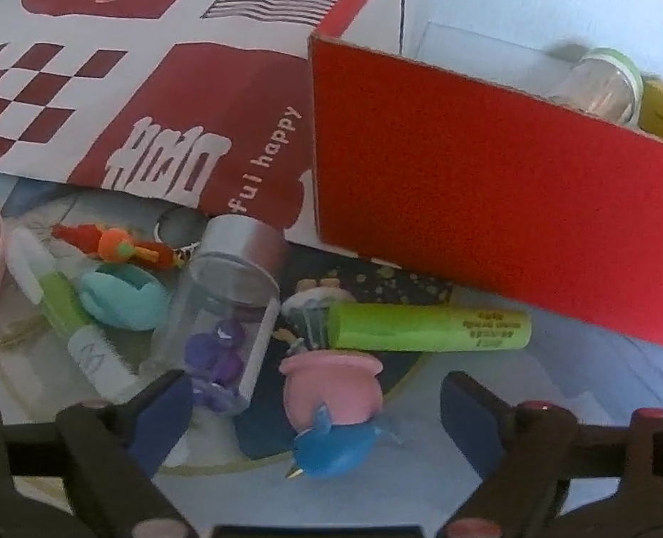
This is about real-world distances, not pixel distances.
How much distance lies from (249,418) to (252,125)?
0.156 m

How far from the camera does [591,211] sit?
161 millimetres

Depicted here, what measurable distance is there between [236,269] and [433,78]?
9.9 cm

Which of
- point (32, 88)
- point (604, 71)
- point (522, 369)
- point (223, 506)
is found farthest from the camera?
point (32, 88)

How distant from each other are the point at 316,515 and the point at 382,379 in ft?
0.195

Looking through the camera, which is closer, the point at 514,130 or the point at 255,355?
the point at 514,130

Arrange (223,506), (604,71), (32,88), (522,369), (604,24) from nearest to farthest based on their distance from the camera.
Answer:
(223,506)
(522,369)
(604,71)
(604,24)
(32,88)

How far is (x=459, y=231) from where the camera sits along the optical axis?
199 mm

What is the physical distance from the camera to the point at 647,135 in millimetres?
127

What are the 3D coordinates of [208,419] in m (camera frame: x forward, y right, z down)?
(0.198, -0.047, 0.059)

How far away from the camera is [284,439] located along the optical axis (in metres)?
0.194

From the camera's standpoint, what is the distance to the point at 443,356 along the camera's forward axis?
0.698 ft

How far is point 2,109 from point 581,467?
1.242 feet

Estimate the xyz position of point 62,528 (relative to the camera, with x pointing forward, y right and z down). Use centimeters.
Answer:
(5.3, -3.2, 3.2)

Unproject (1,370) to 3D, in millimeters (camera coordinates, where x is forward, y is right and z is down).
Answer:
(206, -150, 47)

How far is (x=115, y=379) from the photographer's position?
189 millimetres

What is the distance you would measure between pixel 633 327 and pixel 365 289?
122 millimetres

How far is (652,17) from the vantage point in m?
0.270

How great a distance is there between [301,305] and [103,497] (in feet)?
0.458

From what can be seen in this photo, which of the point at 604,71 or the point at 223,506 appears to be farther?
the point at 604,71

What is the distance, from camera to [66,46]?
1.122 ft

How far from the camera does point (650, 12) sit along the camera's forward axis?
26.9 cm

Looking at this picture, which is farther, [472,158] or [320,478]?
[320,478]
